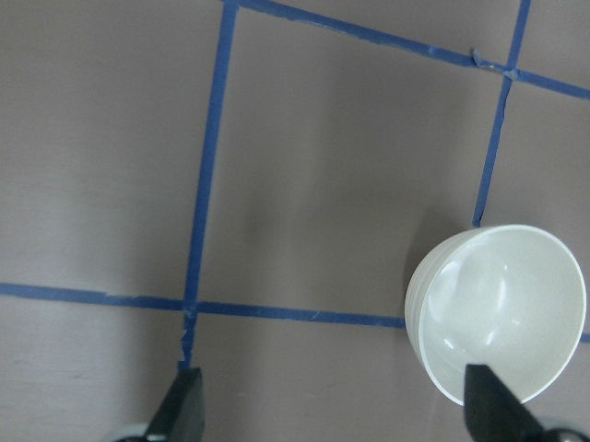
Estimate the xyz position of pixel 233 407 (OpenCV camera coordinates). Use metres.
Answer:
(-0.054, 0.157, 0.363)

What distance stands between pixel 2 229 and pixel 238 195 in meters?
0.17

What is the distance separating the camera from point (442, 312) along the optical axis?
392 mm

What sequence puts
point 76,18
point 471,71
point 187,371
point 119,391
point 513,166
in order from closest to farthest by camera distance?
point 187,371, point 76,18, point 119,391, point 471,71, point 513,166

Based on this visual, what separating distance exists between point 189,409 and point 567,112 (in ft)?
1.38

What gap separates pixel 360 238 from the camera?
0.37m

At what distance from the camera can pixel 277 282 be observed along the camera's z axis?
35.5cm

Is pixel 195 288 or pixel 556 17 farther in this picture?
pixel 556 17

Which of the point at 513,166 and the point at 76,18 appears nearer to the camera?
the point at 76,18

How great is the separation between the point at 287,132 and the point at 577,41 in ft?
0.93

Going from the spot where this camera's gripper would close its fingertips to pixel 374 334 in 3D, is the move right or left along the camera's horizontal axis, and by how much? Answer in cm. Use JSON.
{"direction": "right", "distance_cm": 5.7}

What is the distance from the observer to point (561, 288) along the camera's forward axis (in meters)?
0.36

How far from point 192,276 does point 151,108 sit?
132 millimetres

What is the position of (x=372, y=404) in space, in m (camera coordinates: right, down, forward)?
(0.069, 0.167, 0.393)

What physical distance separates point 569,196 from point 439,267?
0.19m

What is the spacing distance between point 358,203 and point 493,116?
0.15 m

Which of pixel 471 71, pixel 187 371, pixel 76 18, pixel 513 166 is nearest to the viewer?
pixel 187 371

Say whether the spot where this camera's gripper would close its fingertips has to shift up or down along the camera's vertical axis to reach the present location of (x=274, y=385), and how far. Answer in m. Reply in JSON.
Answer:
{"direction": "down", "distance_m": 0.083}

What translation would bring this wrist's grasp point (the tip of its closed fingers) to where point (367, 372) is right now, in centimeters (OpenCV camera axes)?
(5.1, 7.8, 22.6)

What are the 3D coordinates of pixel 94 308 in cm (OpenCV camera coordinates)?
(-15.5, 6.6, 32.5)

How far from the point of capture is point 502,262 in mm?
382

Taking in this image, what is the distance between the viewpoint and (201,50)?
31.6 cm

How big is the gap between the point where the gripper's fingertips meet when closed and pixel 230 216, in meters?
0.20

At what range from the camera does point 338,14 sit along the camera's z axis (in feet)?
1.10

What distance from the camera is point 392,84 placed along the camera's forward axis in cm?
35.3

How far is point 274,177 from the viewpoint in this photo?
0.34 meters

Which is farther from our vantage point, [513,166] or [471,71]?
[513,166]
